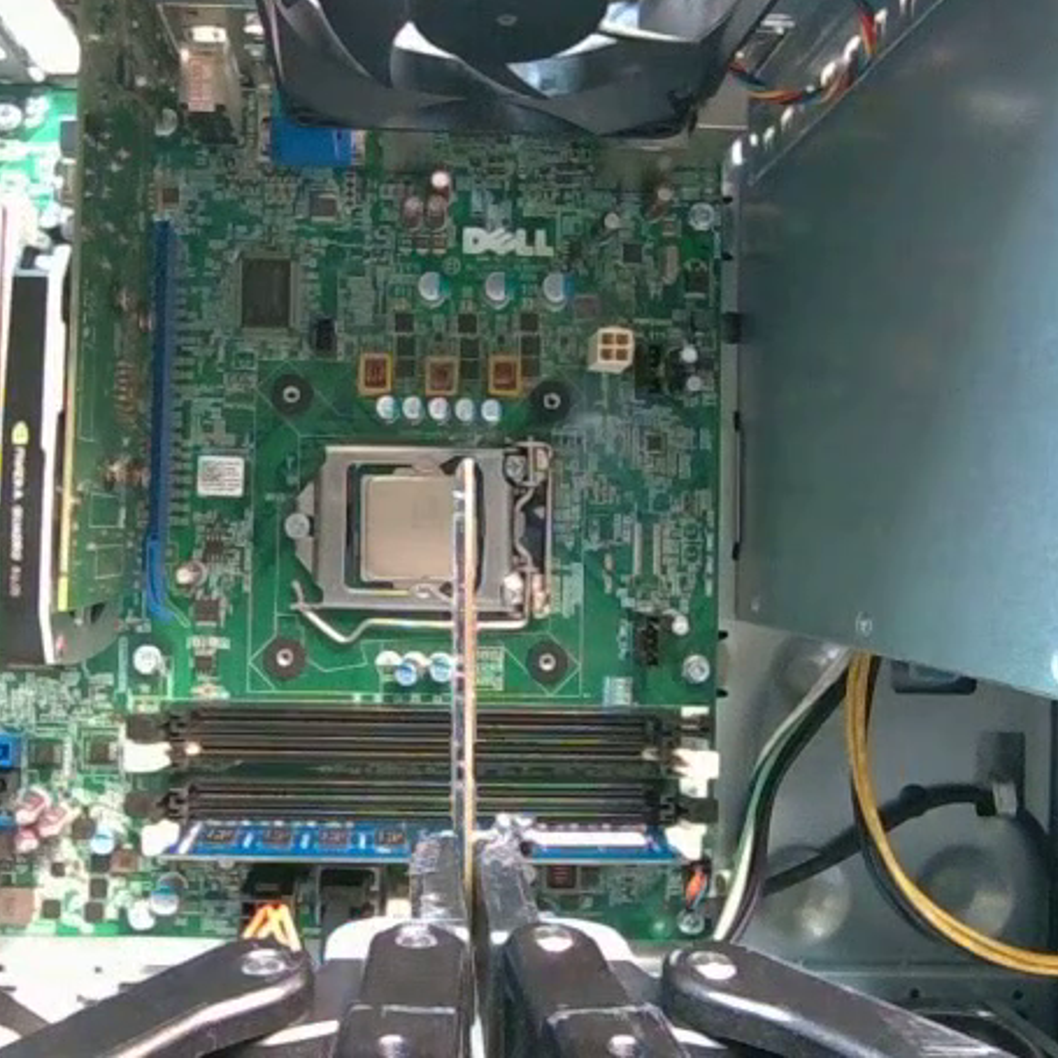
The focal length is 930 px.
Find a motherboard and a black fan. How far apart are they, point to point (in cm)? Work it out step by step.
Motherboard: at (203, 338), depth: about 26.5 cm
Black fan: at (435, 36), depth: about 17.9 cm
Offset in the image plane: about 7.7 cm
Depth offset = 26.5 - 17.9 = 8.6 cm
Distance = sqrt(offset in the image plane^2 + depth offset^2) = sqrt(7.7^2 + 8.6^2) = 11.5 cm
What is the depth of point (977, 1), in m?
0.165
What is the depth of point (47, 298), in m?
0.193
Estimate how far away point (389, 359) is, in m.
0.261
